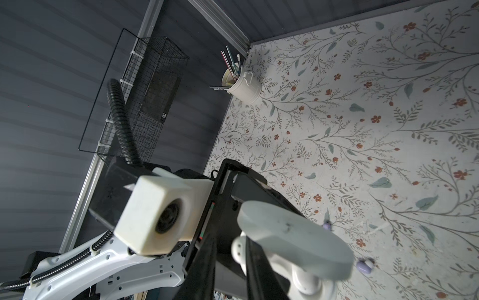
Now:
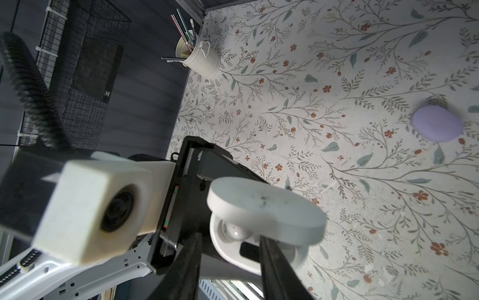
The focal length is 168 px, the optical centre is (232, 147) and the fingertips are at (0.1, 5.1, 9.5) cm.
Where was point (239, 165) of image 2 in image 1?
[271, 190]
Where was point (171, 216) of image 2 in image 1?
[206, 229]
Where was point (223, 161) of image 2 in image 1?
[255, 186]
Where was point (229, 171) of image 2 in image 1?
[259, 195]
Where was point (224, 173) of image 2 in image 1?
[255, 197]
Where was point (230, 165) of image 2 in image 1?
[261, 190]
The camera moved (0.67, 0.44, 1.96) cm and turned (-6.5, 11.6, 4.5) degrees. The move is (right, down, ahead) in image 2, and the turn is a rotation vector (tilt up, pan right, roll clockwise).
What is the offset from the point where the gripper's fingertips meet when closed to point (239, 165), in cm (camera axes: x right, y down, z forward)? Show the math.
In image 1: (271, 190)
Lens distortion: small
Without the rotation = (271, 190) rotated by (6.5, -11.6, -4.5) degrees = (238, 168)
Shift in y = 168 − 165 = 3 px, too small to triangulate
Depth by eye ≈ 12.6 cm
Right of the camera ≈ 0.5 cm
Down from the camera ≈ 1.2 cm
From the fingertips = (right, down, depth) − fingertips = (0.5, 1.2, 12.6) − (0.1, 5.1, 9.5) = (0.4, -3.9, 3.1) cm
Would closing now pinch that exact spot? no
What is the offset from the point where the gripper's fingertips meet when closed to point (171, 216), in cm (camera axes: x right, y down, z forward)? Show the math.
In image 1: (206, 229)
Lens distortion: small
Without the rotation = (206, 229) rotated by (6.5, -11.6, -4.5) degrees = (178, 213)
Shift in x = 178 − 171 = 7 px, too small to triangulate
Depth by eye ≈ 12.6 cm
Right of the camera ≈ -4.5 cm
Down from the camera ≈ 4.8 cm
From the fingertips = (right, down, depth) − fingertips = (-4.5, 4.8, 12.6) − (0.1, 5.1, 9.5) = (-4.6, -0.3, 3.1) cm
Would closing now pinch that exact spot? no
